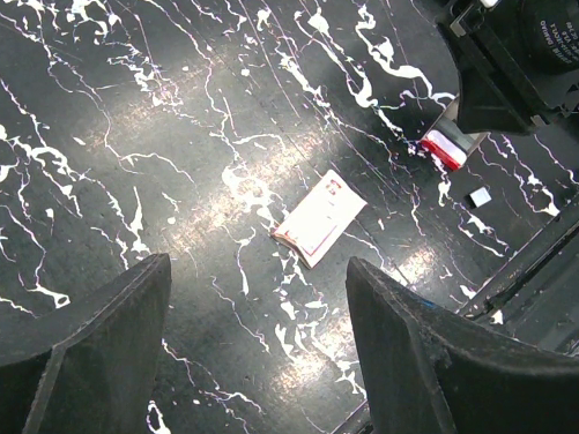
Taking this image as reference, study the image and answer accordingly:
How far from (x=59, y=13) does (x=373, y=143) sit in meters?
0.280

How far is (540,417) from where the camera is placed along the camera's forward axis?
0.052 metres

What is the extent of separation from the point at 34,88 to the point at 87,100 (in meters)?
0.043

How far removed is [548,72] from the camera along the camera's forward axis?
272 mm

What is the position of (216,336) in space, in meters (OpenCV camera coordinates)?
(-0.054, 0.088, 0.330)

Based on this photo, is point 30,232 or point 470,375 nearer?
point 470,375

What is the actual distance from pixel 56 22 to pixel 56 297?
0.222 metres

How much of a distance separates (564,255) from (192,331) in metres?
0.310

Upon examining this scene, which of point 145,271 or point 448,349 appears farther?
point 145,271

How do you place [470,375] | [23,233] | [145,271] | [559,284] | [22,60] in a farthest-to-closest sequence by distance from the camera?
1. [559,284]
2. [22,60]
3. [23,233]
4. [145,271]
5. [470,375]

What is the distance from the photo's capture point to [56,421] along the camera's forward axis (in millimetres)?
67

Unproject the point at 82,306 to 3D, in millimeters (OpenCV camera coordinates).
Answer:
(-45, 20, 96)

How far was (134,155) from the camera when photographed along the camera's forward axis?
345 mm

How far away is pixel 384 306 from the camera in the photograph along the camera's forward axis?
10.5 centimetres

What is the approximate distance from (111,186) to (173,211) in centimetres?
5.2

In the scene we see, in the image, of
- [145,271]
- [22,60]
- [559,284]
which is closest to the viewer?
[145,271]

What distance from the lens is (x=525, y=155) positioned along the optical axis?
396 millimetres

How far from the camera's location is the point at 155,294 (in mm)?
129

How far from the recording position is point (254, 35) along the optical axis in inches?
14.91

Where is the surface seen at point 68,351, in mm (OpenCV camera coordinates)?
(-36, 22, 71)

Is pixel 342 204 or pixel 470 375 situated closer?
pixel 470 375

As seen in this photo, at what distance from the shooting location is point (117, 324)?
0.095m

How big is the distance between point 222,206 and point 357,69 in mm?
165
